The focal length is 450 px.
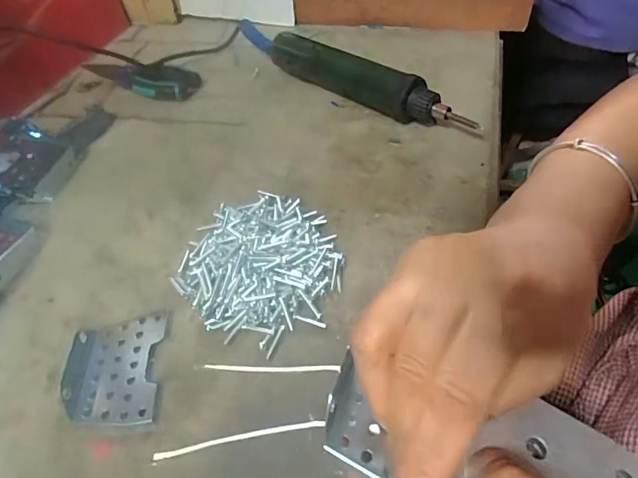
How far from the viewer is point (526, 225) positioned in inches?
7.61

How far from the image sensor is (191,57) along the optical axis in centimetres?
54.8

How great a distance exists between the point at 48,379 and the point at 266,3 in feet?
1.61

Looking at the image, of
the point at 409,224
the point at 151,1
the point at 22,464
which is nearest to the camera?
the point at 22,464

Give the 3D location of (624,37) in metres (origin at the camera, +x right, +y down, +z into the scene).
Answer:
(0.660, -0.436, 0.915)

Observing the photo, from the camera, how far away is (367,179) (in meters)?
0.38

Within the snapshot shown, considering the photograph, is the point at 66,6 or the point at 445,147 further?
the point at 66,6

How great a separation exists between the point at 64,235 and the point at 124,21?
15.08 inches

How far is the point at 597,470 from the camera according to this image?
0.628ft

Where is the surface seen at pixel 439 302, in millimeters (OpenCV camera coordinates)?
(44, 22, 163)

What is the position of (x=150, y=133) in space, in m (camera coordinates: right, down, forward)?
(-0.163, -0.104, 0.449)

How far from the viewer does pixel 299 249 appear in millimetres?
319

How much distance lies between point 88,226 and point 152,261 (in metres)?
0.07

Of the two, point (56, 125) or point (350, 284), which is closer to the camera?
point (350, 284)

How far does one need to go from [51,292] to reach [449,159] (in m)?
0.32

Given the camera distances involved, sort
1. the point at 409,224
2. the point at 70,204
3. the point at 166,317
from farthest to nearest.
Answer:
the point at 70,204 → the point at 409,224 → the point at 166,317

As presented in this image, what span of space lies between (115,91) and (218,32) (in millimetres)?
164

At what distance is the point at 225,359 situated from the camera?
0.29m

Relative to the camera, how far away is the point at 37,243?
1.184 ft

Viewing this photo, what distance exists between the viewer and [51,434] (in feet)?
0.88

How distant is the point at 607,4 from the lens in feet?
2.88

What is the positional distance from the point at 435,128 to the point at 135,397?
31.5 centimetres

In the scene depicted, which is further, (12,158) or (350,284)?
(12,158)
